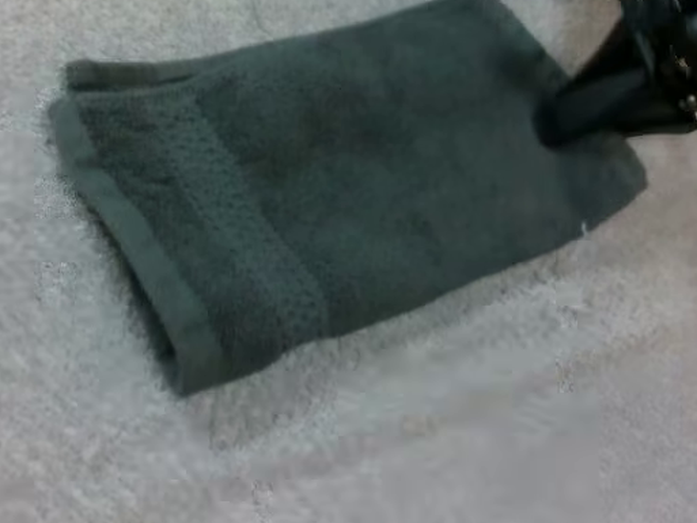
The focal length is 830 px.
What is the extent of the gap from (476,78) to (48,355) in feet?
0.78

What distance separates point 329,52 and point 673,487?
0.836 feet

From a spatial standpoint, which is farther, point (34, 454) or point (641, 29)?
point (641, 29)

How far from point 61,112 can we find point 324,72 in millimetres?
111

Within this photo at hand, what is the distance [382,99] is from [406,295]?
89mm

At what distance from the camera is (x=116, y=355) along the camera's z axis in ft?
0.94

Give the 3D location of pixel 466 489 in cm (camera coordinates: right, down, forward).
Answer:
(4.8, 9.3, 33.2)

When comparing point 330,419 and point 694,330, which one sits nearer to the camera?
point 330,419

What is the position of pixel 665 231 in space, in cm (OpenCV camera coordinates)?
(16.9, -1.6, 44.5)

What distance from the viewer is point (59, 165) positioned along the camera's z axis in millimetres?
299

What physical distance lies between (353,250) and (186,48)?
106 millimetres

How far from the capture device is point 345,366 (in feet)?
1.07

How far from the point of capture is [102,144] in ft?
1.01

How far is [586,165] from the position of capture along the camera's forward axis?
42.6 cm

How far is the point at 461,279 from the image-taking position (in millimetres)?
366

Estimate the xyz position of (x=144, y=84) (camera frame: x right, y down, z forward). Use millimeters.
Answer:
(-79, -68, 325)

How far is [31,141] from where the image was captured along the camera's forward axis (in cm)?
29.8

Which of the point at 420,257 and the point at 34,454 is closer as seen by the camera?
the point at 34,454

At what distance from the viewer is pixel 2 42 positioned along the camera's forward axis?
0.30 meters

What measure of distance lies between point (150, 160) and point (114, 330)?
6.7cm

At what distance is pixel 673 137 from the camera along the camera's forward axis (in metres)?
0.47
